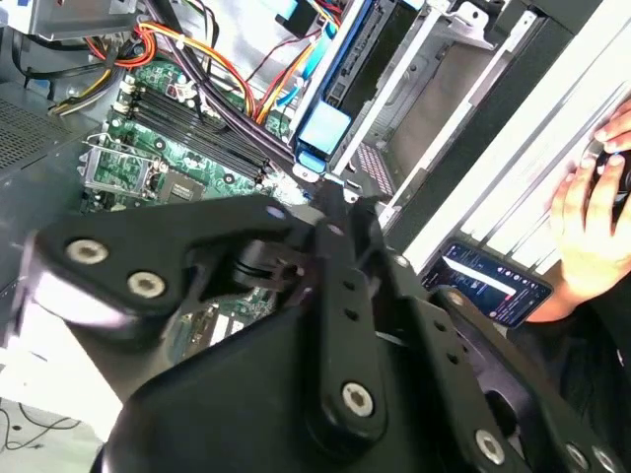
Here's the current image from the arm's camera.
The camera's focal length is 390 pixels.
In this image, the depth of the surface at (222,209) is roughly 4.0 in.
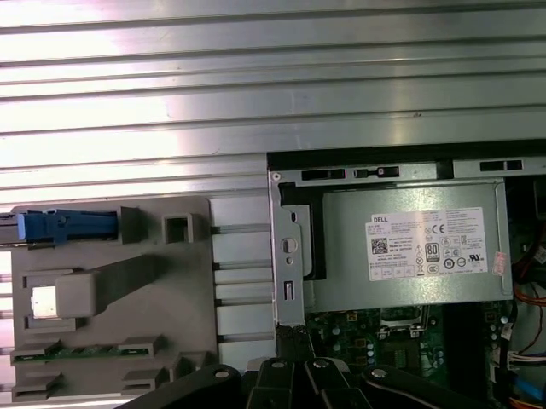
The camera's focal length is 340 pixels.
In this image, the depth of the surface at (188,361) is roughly 13.9 in.
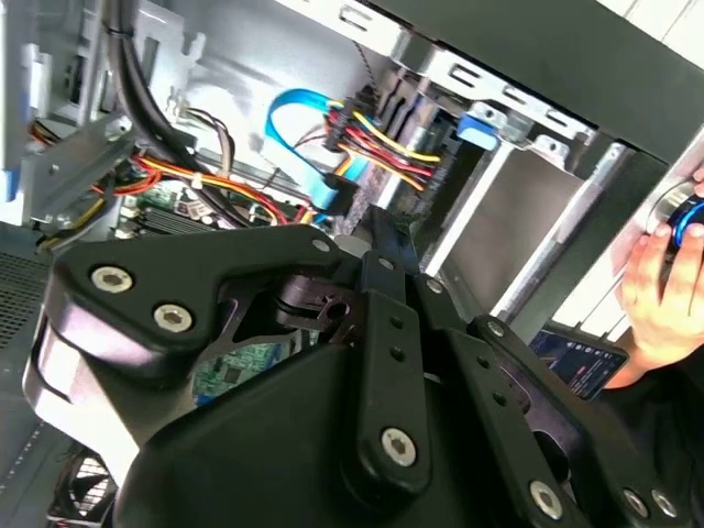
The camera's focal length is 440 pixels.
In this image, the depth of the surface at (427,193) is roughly 7.7 in.
